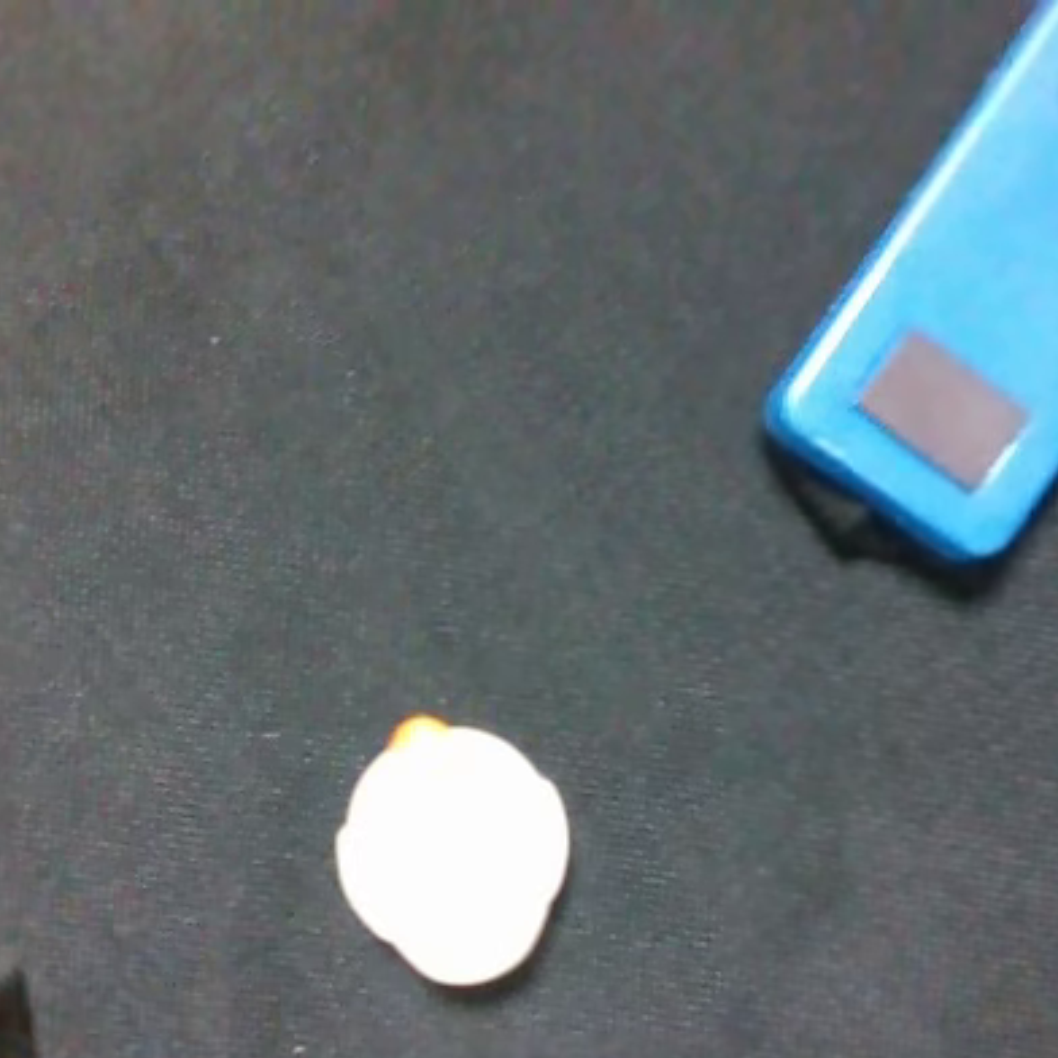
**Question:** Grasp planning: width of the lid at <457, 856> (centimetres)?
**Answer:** 4.6 cm

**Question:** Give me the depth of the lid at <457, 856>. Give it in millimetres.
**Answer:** 327 mm

